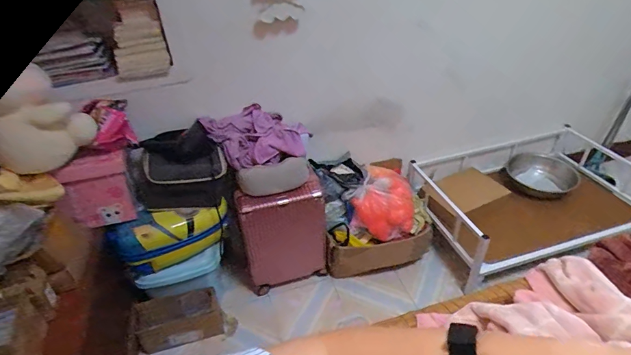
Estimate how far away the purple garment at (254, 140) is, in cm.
127.4
